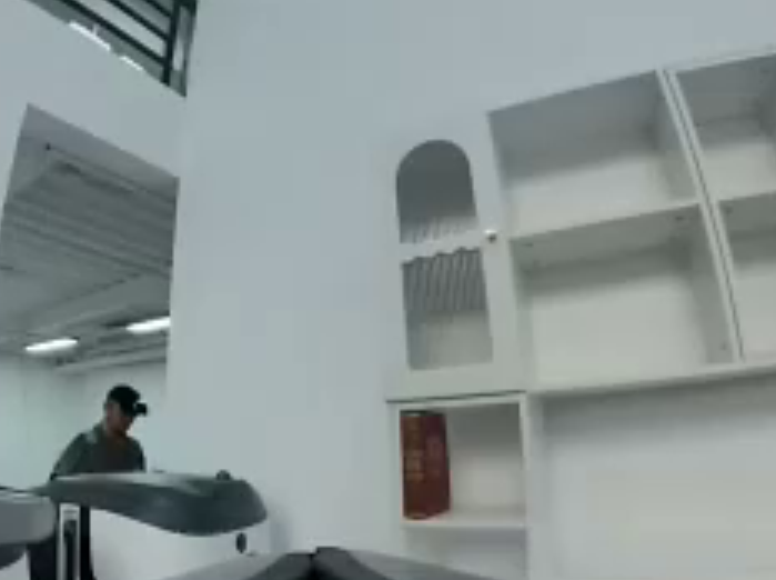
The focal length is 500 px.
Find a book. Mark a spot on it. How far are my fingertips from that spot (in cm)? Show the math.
Where the fingertips would meet: pixel (289, 542), depth: about 10.7 cm
Book: pixel (427, 461), depth: about 102.4 cm
Forward = object depth - fingertip depth = 102.4 - 10.7 = 91.7 cm
Right of the fingertips: about 23.3 cm
Down from the fingertips: about 27.6 cm
Distance = sqrt(forward^2 + right^2 + down^2) = sqrt(91.7^2 + 23.3^2 + 27.6^2) = 98.6 cm
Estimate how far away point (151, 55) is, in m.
2.442
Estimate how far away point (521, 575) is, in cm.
107.5
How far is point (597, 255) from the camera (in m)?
1.097
